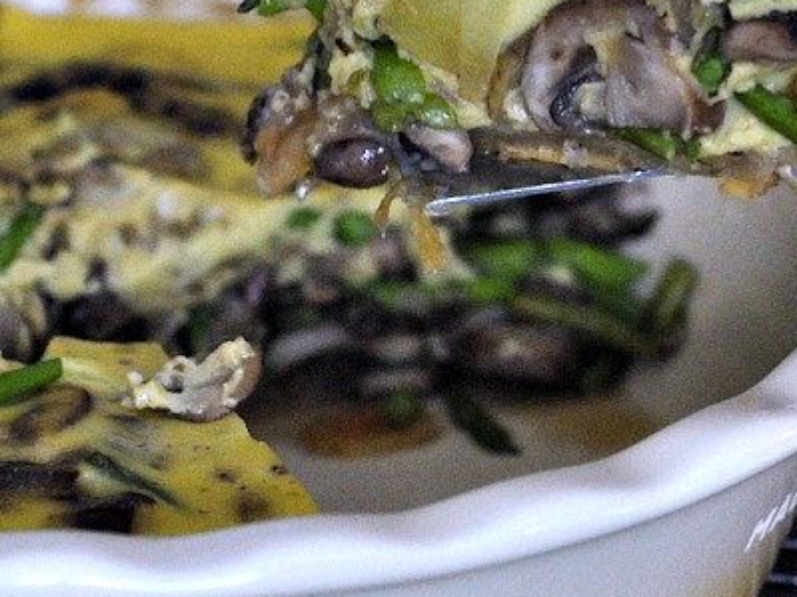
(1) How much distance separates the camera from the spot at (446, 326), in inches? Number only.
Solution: 24
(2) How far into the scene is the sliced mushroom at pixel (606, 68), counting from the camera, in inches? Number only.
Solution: 20
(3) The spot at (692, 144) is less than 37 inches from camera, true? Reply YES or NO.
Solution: YES
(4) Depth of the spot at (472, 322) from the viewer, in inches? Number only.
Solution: 23
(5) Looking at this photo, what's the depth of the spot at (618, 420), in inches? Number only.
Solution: 23
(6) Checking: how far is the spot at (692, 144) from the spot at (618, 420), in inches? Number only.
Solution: 3
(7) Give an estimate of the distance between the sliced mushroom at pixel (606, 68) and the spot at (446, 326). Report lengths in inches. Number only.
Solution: 4
